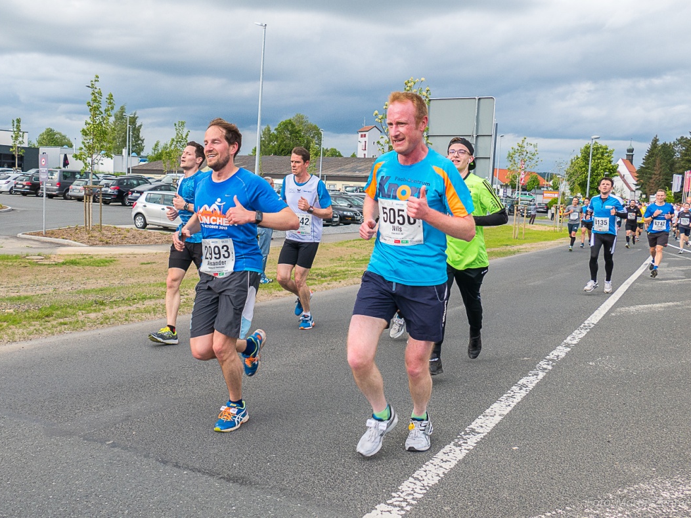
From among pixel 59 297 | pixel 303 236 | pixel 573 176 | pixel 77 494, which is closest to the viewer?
pixel 77 494

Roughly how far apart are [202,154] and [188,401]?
2.68 meters

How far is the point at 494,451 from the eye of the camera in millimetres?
3924

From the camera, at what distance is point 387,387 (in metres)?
5.25

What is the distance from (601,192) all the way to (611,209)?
1.25ft

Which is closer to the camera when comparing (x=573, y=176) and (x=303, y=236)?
(x=303, y=236)

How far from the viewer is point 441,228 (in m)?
3.54

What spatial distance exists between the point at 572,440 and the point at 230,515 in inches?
90.8

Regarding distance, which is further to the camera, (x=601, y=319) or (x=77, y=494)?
(x=601, y=319)

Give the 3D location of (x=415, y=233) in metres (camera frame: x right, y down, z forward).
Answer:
(0.41, -0.15, 3.73)

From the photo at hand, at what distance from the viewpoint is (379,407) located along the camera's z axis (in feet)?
12.7

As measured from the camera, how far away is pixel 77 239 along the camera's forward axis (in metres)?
18.1

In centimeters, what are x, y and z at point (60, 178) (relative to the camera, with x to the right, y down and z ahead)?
(-1809, -509, 4071)

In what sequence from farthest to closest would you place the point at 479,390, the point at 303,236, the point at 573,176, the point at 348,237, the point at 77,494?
the point at 573,176
the point at 348,237
the point at 303,236
the point at 479,390
the point at 77,494

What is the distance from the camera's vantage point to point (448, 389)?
207 inches

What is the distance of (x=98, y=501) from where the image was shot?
10.3ft

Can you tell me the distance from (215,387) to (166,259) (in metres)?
10.5

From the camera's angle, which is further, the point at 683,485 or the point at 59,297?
the point at 59,297

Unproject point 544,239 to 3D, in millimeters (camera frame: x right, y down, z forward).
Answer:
(9447, -907, 30519)

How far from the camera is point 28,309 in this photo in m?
8.06

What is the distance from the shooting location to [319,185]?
7495 mm

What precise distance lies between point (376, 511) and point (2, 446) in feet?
7.50

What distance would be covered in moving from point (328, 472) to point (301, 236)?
4140 mm
